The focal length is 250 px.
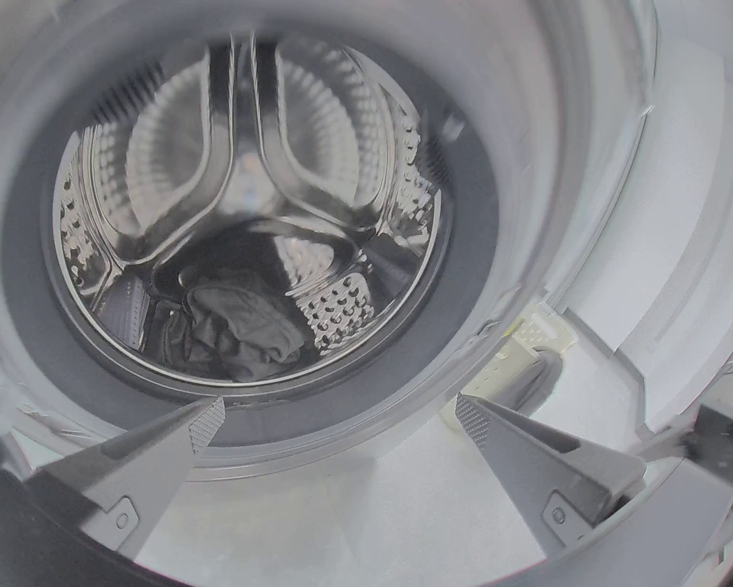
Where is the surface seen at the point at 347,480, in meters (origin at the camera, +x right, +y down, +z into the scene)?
(-0.031, 0.411, 0.469)

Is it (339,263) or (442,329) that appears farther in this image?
(339,263)

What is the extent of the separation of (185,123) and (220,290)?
0.22 metres

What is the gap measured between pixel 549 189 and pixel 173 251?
1.478 feet

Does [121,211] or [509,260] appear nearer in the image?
[509,260]

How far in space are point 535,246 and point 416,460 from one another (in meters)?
0.60

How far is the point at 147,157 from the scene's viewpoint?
0.21m

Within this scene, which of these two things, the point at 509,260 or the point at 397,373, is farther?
the point at 397,373

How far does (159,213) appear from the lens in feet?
0.87

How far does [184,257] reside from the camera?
0.32m

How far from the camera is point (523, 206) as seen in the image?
13.2cm

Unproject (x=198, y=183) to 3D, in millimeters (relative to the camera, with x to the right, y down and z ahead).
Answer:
(-221, -146, 262)

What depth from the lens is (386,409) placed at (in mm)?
255

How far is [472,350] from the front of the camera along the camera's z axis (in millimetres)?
253

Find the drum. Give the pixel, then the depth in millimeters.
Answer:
(251, 178), 288 millimeters

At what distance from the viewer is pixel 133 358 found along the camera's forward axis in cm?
15.6

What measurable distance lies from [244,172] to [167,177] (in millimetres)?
109

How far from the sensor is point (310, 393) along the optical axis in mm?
266

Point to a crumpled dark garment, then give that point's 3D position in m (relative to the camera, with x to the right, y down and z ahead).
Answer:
(245, 334), at (-0.133, 0.047, 0.252)
